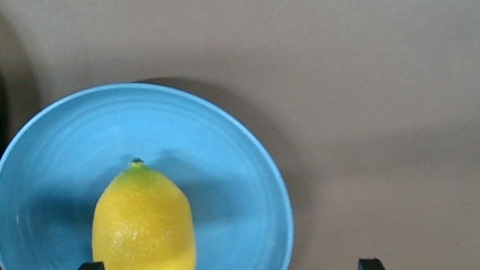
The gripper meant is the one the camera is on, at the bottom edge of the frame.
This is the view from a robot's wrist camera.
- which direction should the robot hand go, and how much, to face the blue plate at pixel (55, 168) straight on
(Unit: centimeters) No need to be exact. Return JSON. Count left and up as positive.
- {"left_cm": 12, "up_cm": 1}
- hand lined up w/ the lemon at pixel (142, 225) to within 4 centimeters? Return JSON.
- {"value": false}
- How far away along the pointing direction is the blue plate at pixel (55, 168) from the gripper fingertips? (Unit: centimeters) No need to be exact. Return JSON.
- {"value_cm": 12}
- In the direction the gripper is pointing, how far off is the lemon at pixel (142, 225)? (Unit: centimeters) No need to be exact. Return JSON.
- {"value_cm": 8}
